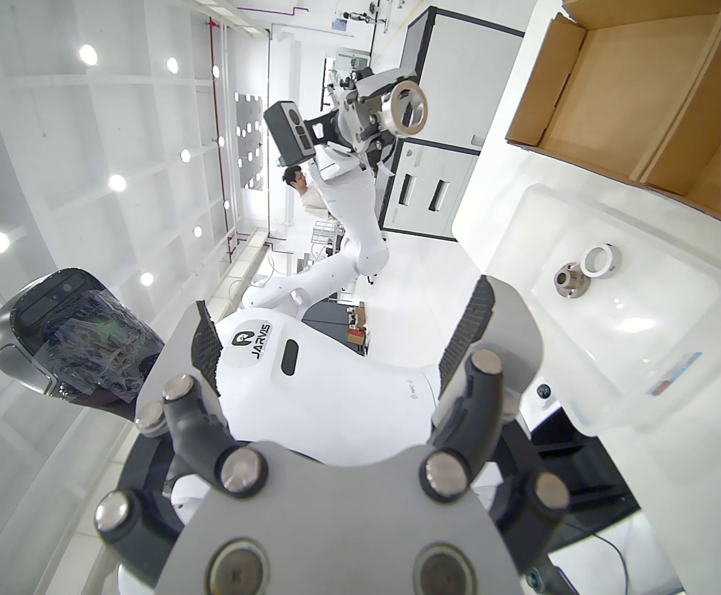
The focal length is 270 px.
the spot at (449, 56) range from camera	801 millimeters
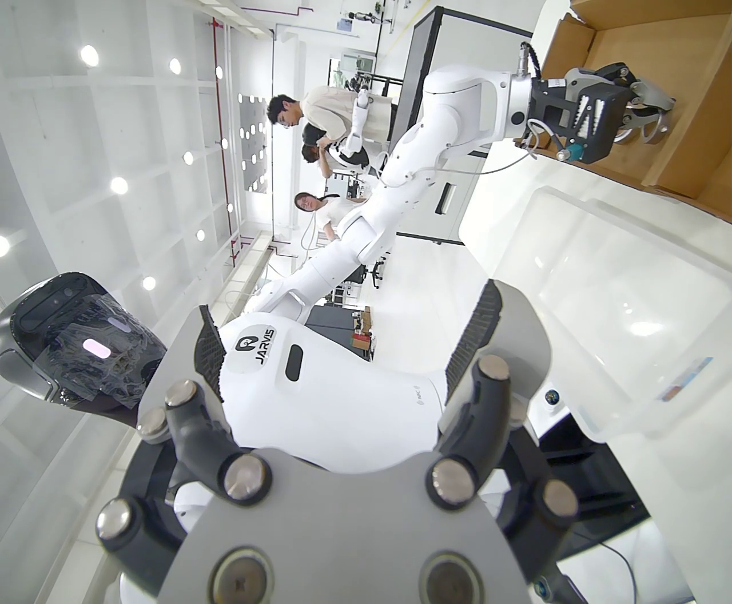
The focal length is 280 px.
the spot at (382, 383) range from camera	475 millimeters
